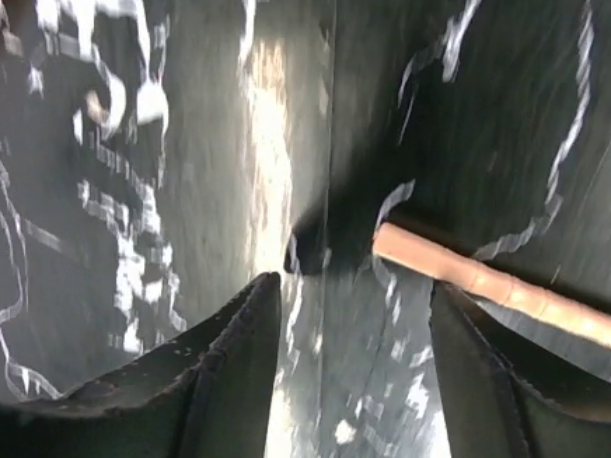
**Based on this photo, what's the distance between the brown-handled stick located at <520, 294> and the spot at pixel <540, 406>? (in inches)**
About 3.2 inches.

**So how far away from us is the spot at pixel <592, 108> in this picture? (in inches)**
4.7 inches, roughly.

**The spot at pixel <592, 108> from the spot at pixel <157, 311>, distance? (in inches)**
Estimated: 5.4 inches.

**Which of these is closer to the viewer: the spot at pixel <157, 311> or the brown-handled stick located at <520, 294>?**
The brown-handled stick located at <520, 294> is in front.

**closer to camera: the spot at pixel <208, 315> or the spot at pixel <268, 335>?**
Closer: the spot at pixel <268, 335>

